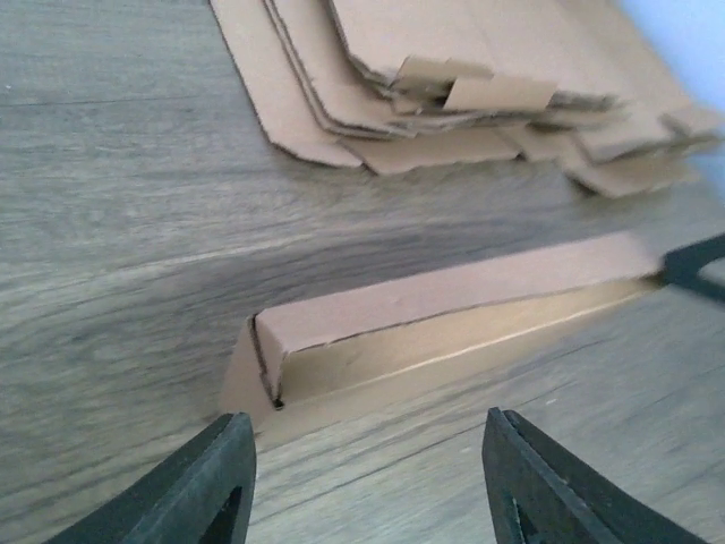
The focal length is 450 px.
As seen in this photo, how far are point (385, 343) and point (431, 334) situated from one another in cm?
1.8

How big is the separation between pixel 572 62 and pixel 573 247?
0.462 m

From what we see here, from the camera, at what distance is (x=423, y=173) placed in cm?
39.1

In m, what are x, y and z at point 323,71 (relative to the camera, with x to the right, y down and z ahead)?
(-0.039, -0.181, 0.392)

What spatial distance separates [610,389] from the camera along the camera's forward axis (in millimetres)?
345

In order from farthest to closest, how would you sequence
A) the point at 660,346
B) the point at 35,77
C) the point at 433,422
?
the point at 660,346
the point at 35,77
the point at 433,422

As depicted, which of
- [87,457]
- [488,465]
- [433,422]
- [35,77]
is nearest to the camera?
[488,465]

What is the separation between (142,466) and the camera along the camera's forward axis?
0.719 feet

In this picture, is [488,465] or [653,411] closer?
[488,465]

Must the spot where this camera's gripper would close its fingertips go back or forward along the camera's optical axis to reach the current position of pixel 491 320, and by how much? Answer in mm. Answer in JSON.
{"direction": "forward", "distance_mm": 69}

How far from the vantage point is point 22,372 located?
0.221 meters

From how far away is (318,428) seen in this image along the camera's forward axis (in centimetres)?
25.1

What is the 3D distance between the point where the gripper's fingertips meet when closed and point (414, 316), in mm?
59

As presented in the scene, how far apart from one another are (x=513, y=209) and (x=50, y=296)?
36.0 centimetres

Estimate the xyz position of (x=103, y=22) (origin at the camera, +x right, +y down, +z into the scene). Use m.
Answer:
(-0.211, -0.203, 0.351)

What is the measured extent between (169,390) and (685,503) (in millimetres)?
363

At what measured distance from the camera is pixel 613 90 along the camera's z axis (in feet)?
1.834

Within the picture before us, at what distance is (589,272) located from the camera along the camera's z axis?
18.6 centimetres

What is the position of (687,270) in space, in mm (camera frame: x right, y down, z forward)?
(139, -2, 190)

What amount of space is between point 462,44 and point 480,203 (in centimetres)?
20.3

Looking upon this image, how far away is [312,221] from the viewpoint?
32.6cm

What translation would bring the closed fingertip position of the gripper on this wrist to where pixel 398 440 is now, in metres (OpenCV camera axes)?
(0.018, 0.065, 0.175)

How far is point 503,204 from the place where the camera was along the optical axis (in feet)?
1.338

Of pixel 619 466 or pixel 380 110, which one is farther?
pixel 380 110

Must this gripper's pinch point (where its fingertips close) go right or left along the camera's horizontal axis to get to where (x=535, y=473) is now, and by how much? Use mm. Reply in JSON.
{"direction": "right", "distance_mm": 25}

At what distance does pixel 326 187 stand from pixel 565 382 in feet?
0.773

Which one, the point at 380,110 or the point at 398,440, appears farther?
the point at 380,110
